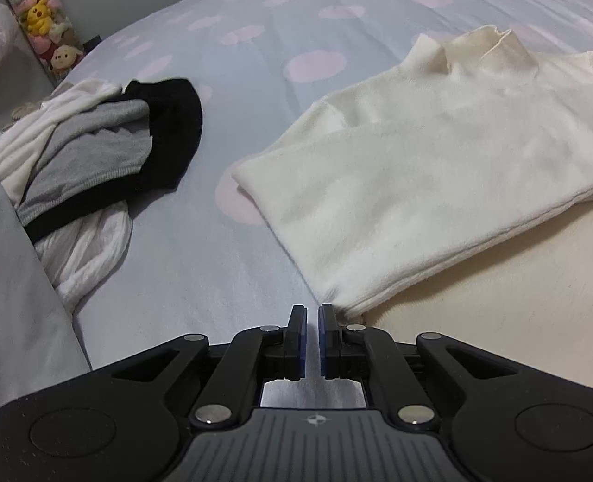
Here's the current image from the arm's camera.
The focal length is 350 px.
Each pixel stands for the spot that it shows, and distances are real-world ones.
Please determine how far apart the spot at 94,269 and the spot at 494,60 are.
Around 15.4 in, point to point.

So how much further back is the spot at 74,62 than the spot at 94,269, then?
Roughly 48.2 in.

Taking depth into account, what's the distance between the spot at 451,153 and the spot at 311,248?
approx 4.5 in

What depth does the camera see the spot at 238,171 at?
Maybe 9.2 in.

The spot at 451,153 is how far from the camera?
Roughly 8.2 in from the viewpoint.

